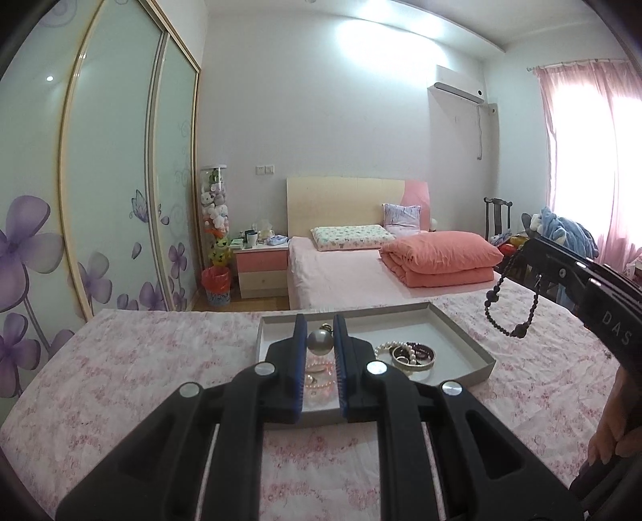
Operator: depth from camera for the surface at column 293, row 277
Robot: 160.7 cm.
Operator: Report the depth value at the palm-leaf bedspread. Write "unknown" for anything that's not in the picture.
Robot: unknown
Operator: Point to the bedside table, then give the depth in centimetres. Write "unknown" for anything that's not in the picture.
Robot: column 262, row 268, 203.1 cm
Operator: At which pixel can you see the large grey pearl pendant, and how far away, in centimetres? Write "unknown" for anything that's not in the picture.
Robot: column 319, row 340, 12.0 cm
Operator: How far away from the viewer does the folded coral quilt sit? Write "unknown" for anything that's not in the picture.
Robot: 124.3 cm.
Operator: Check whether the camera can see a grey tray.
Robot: Yes.
